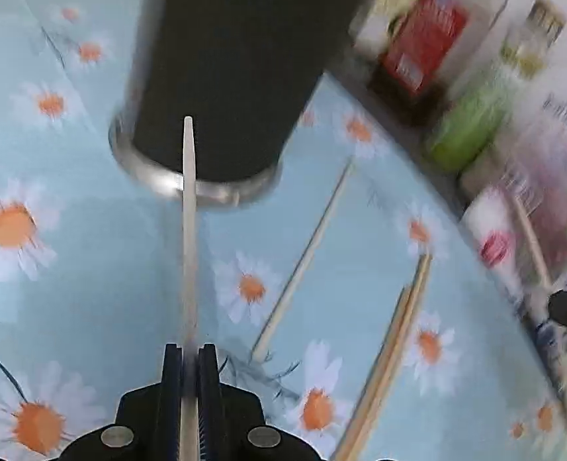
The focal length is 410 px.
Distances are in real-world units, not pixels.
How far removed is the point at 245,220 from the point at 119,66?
16.5cm

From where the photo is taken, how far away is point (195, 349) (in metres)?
0.126

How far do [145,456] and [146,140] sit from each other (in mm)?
182

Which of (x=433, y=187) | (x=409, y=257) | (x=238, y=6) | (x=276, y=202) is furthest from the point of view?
(x=433, y=187)

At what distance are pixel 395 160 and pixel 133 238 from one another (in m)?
0.245

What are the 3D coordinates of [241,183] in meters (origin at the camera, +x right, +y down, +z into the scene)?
(-0.025, -0.028, 0.245)

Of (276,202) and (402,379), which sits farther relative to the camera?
(276,202)

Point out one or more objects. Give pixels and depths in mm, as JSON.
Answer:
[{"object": "cup", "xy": [241, 44], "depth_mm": 166}]

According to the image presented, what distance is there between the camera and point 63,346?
0.517ft

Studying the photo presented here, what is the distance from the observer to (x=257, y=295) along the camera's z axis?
8.61 inches

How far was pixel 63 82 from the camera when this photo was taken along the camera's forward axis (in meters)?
0.251

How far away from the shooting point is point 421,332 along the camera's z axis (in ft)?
0.842

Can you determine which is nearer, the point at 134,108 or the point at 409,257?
the point at 134,108

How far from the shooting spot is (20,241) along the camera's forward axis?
0.174 m

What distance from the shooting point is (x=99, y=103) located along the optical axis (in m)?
0.252

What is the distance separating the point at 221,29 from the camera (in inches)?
6.30

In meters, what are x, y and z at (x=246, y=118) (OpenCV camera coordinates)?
(-0.017, -0.057, 0.203)
